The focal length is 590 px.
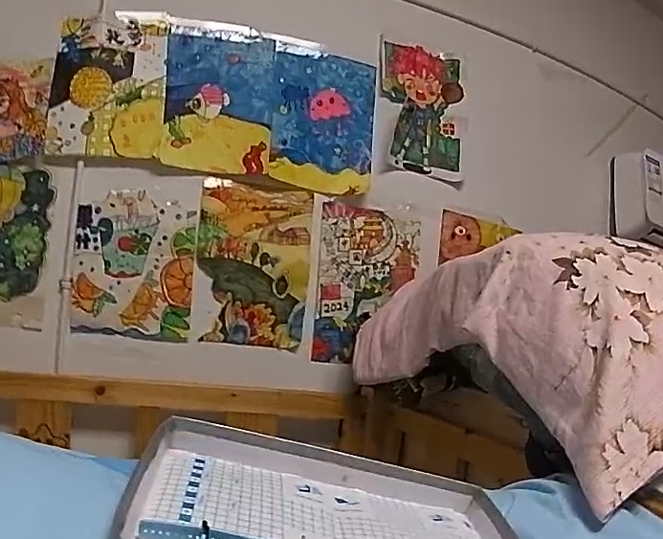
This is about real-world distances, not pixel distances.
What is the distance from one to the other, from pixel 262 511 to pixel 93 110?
1.032 m

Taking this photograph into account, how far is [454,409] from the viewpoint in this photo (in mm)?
1090

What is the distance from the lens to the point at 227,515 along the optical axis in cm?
45.5

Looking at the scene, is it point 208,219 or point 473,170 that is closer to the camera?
point 208,219

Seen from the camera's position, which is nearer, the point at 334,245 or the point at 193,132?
the point at 193,132

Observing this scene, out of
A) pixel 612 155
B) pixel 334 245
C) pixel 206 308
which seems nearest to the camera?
pixel 206 308

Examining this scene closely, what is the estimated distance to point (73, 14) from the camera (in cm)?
120.5

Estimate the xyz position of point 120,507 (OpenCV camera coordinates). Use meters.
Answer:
(-0.151, 0.169, 0.379)

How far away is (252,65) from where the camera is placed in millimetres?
1338

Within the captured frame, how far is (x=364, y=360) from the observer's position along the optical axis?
123.4 centimetres

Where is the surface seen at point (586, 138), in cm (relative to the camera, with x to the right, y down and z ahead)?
(79.5, -44.1, 169.0)

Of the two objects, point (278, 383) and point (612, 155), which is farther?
point (612, 155)

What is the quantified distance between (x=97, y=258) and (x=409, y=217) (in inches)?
29.10

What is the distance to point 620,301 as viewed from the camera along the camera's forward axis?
0.720 m

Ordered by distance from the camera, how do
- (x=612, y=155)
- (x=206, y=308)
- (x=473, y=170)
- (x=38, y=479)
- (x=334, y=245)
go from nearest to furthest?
1. (x=38, y=479)
2. (x=206, y=308)
3. (x=334, y=245)
4. (x=473, y=170)
5. (x=612, y=155)

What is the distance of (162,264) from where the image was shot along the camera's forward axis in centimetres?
123.8

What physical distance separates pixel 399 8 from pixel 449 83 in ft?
0.790

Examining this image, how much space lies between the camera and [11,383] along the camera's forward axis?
42.16 inches

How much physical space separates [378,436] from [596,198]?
1024mm

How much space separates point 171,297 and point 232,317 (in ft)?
0.466

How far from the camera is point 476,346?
2.948 feet

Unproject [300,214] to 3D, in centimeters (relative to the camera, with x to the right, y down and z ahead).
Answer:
(-6.7, -12.5, 135.3)

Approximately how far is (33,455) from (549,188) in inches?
60.46
